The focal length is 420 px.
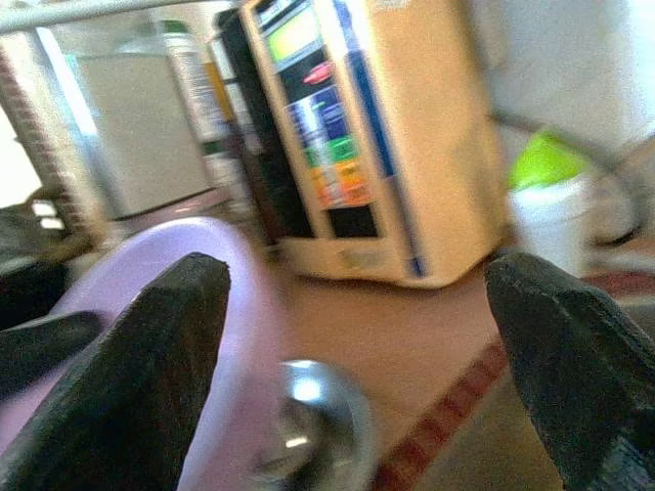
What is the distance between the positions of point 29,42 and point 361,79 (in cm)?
28.2

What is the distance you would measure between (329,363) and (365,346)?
0.03 metres

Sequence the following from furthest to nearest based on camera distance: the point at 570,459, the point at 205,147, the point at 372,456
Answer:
the point at 205,147, the point at 372,456, the point at 570,459

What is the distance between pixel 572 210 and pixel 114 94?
389 millimetres

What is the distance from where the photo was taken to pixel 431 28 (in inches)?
12.39

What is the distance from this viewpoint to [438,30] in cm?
32.0

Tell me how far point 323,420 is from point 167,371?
0.646ft

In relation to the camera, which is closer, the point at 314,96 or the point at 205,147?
the point at 314,96

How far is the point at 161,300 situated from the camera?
72 millimetres

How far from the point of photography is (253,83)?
399mm

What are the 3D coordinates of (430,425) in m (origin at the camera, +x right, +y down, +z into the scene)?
(0.058, 0.106, 0.232)

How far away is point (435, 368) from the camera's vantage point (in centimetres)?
27.5

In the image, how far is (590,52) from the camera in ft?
1.10

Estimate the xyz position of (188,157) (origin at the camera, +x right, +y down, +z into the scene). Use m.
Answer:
(-0.137, -0.080, 0.399)

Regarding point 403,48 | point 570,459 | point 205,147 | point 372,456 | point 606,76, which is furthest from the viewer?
point 205,147

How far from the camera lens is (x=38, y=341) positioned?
0.20 meters

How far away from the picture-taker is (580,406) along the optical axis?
66 millimetres

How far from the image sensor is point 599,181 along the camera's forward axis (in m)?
0.35

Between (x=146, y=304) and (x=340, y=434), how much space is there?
19.0 centimetres

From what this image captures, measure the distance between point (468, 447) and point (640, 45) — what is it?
12.63 inches

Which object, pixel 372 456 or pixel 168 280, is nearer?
pixel 168 280

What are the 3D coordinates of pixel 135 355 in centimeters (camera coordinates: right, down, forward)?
(-2.8, 1.7, 6.0)
